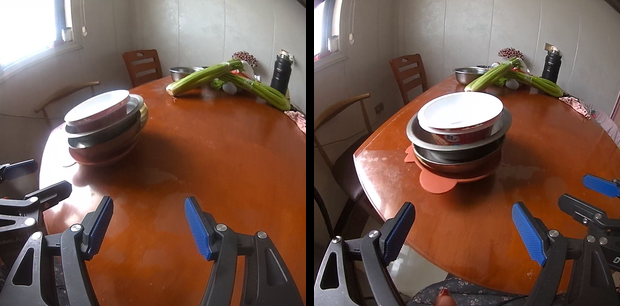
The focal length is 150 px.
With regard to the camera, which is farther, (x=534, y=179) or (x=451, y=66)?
(x=451, y=66)

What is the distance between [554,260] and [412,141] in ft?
0.576

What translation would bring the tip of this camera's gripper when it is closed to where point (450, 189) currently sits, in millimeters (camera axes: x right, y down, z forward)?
(-16, -5, 30)

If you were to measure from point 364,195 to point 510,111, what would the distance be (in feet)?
2.287

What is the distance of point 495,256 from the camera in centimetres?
12.5

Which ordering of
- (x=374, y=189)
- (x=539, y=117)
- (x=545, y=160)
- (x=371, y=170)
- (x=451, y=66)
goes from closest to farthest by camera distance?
(x=374, y=189), (x=371, y=170), (x=545, y=160), (x=539, y=117), (x=451, y=66)

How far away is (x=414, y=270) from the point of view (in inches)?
24.22

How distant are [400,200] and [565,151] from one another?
341 mm

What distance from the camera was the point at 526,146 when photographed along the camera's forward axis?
0.279m

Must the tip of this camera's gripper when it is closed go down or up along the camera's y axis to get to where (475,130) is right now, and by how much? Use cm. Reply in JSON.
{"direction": "up", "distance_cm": 6.8}

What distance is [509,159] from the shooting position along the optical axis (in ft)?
0.797

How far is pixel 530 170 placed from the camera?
0.228 m

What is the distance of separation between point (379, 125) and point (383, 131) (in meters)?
1.023

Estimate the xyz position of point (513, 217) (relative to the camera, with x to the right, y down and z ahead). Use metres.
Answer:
(0.040, 0.054, 0.109)

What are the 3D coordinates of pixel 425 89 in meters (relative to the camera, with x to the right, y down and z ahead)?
(-0.399, -0.632, 1.274)

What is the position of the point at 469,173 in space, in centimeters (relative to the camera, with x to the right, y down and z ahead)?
(0.3, 2.4, 17.2)

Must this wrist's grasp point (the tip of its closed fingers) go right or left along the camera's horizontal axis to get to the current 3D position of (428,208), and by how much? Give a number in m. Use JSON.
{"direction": "left", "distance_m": 0.047}

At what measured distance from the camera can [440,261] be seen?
0.117 metres

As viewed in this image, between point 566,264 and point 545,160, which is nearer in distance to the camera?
point 566,264

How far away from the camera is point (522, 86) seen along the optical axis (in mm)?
680

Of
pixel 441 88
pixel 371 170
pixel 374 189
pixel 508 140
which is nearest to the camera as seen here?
pixel 374 189

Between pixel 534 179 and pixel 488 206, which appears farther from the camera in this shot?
pixel 534 179

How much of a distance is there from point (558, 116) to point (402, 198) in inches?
21.02

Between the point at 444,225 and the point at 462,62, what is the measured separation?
1303 millimetres

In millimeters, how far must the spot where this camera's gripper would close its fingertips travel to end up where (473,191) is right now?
65

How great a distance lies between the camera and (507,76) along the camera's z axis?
22.67 inches

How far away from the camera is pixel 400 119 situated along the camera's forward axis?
13.19 inches
